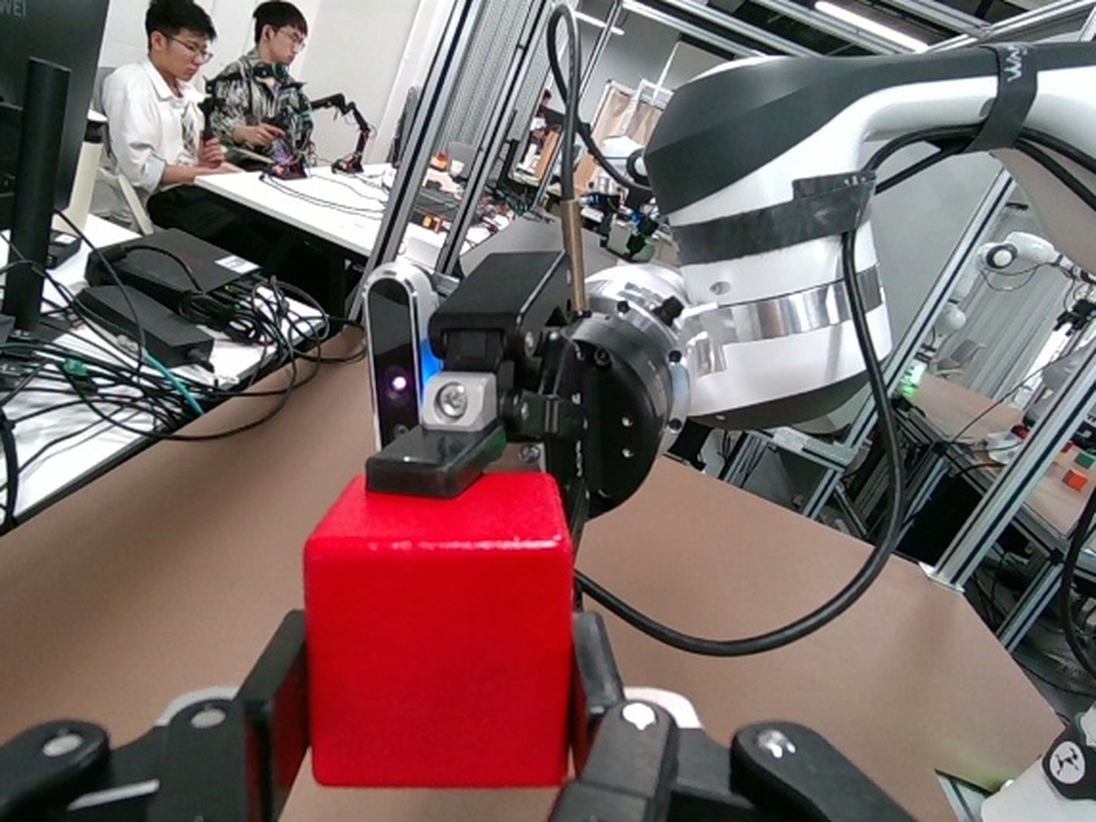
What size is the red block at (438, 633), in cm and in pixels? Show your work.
Physical span ≈ 5.4 cm
Opposite edges: (438, 501), (438, 786)
Apparent span = 786 - 501 = 285 px
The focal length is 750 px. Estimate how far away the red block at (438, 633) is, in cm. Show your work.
Depth = focal length × physical span / apparent span = 750 × 5.4 / 285 = 14.2 cm
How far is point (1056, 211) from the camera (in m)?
0.37
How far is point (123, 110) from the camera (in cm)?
221.7
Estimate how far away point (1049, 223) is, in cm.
38.3
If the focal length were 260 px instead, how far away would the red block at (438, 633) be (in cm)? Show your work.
Depth = focal length × physical span / apparent span = 260 × 5.4 / 285 = 4.9 cm
